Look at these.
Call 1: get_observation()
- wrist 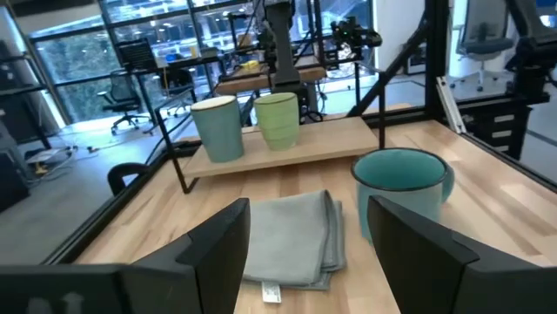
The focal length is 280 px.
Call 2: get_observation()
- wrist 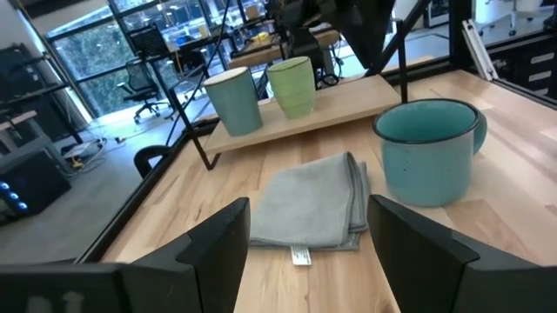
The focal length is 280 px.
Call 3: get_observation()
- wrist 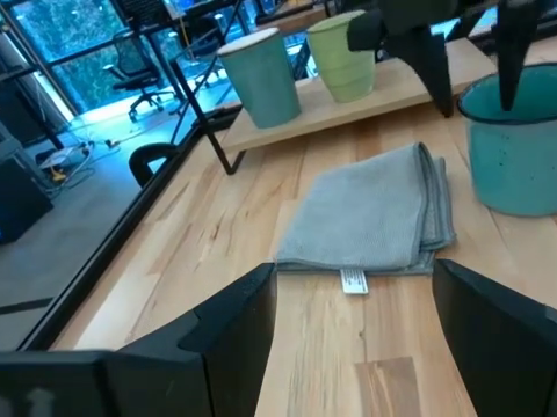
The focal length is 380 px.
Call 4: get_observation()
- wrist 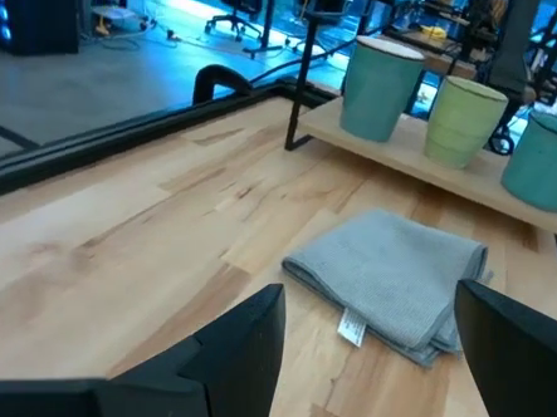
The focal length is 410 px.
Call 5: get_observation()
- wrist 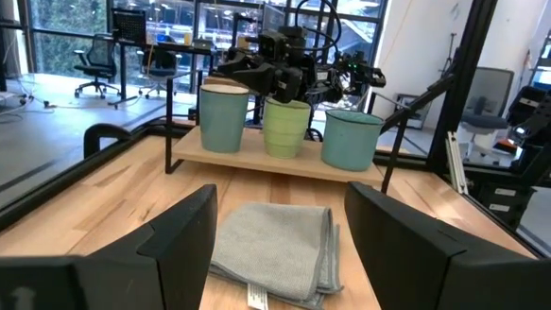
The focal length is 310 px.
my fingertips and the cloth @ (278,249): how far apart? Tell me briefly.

It measures 290 millimeters.

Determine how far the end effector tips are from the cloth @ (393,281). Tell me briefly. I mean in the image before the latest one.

262 millimeters in a straight line.

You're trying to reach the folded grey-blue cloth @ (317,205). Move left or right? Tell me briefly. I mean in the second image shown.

It's right for the folded grey-blue cloth @ (317,205).

